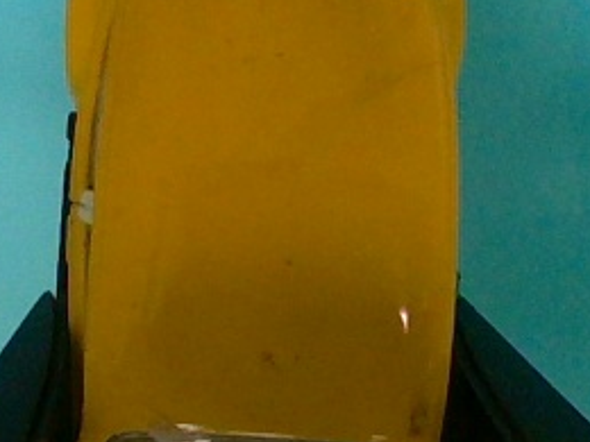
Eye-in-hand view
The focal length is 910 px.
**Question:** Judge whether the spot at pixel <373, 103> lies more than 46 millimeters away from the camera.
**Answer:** yes

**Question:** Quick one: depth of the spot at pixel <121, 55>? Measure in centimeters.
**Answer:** 7.7 centimeters

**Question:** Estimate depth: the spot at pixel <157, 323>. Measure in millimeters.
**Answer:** 77 millimeters

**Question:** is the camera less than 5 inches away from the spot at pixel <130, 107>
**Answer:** yes

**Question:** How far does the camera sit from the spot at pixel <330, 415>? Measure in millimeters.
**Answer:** 79 millimeters

